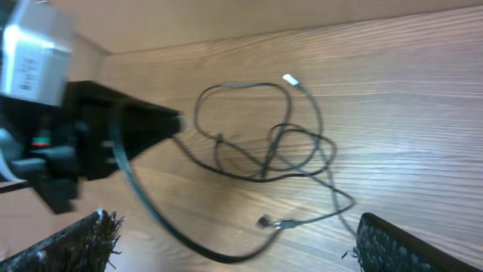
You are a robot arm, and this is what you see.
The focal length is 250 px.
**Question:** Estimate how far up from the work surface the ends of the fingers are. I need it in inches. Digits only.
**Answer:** 15.4

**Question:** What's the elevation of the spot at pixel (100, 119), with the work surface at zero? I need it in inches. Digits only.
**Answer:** 14.8

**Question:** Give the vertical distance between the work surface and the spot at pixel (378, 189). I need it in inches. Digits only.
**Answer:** 0.0

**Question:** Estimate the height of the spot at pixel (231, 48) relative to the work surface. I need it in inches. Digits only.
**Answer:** 0.0

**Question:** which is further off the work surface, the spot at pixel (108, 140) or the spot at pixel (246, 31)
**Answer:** spot at pixel (108, 140)

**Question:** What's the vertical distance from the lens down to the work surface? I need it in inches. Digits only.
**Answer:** 18.9

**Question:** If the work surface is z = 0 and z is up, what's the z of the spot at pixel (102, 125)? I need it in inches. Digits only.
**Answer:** 14.7

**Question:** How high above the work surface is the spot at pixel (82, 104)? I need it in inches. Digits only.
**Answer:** 15.3

